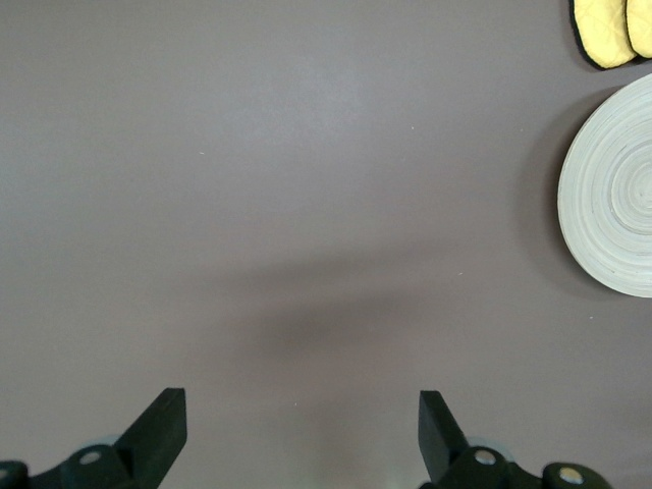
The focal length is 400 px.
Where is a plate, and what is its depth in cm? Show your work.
Position in the image: (605, 180)
Endpoints: (604, 102), (604, 284)
Span in the image = 284 - 102 = 182 px
Actual span ≈ 24.6 cm
Distance from the camera = focal length · actual span / span in the image = 400 · 24.6 / 182 = 54.1 cm
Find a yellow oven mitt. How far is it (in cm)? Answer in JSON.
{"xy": [601, 24], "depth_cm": 48.1}
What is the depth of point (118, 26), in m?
0.490
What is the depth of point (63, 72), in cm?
49.9
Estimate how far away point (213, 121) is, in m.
0.513
